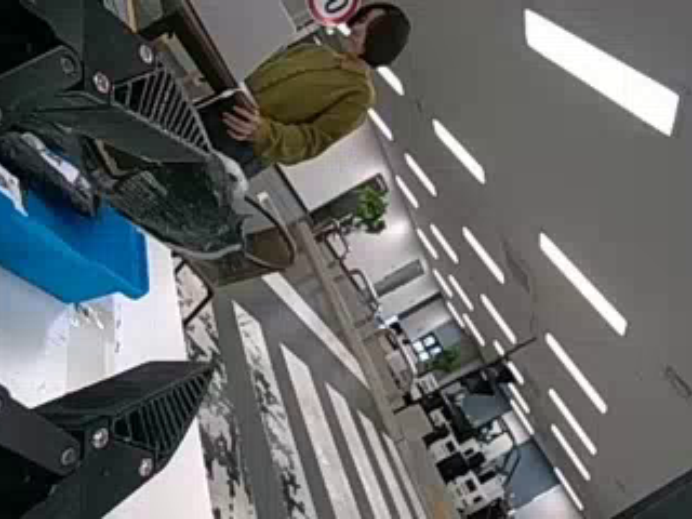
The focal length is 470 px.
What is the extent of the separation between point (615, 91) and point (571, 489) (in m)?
8.20

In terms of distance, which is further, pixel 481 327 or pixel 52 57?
pixel 481 327

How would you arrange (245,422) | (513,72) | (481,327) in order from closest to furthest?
1. (245,422)
2. (513,72)
3. (481,327)

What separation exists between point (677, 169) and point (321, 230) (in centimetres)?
551.0

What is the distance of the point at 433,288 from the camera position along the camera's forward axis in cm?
883.4

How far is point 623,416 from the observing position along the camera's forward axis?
5444mm

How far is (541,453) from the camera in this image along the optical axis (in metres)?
8.63

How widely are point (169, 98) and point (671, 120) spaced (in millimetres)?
2922

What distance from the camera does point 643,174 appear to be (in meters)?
2.89

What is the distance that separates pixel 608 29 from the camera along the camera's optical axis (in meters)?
2.59

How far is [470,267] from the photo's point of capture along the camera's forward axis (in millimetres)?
7830

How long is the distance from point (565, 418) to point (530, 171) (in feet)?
16.26

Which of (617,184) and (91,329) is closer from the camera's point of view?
(91,329)

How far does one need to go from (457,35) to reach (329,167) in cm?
349.7

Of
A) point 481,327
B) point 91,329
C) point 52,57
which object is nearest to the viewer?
point 52,57

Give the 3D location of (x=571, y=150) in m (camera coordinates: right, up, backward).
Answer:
(1.791, 0.866, -3.602)

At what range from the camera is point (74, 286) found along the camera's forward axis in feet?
1.58

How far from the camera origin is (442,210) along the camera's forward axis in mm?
7811

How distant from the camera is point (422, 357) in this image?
8161 millimetres

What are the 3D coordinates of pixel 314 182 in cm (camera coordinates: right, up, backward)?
(-49.0, 124.0, -761.6)

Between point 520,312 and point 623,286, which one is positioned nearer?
point 623,286

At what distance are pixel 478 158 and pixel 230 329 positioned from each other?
149.31 inches

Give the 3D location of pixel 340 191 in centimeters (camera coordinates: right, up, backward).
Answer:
(-7.4, 111.9, -772.7)
